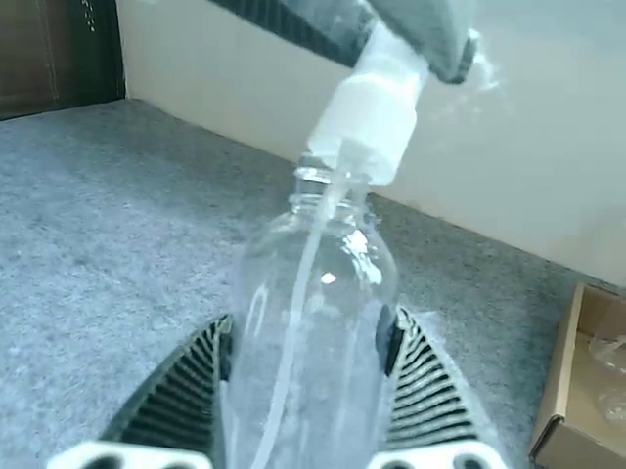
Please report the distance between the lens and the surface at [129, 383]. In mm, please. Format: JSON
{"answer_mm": 267}
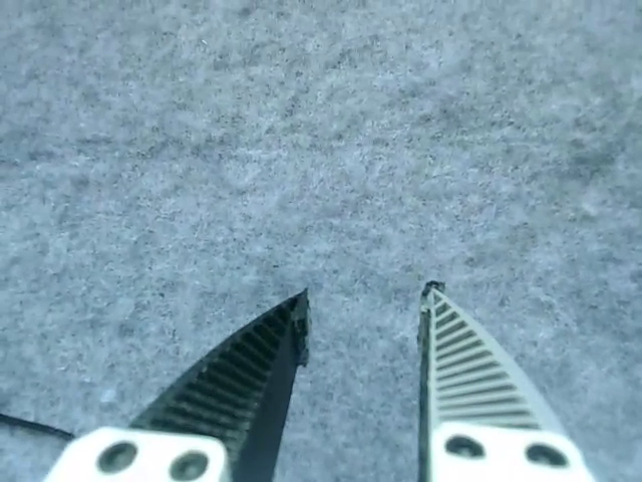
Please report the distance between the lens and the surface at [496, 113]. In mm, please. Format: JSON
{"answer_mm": 152}
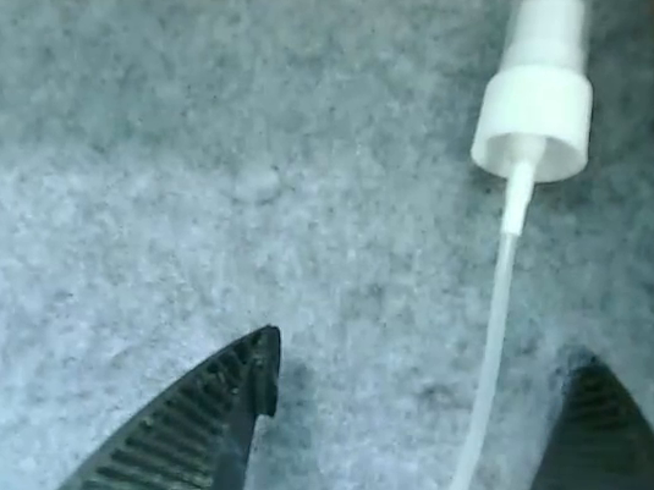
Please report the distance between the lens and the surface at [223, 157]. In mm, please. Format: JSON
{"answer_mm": 141}
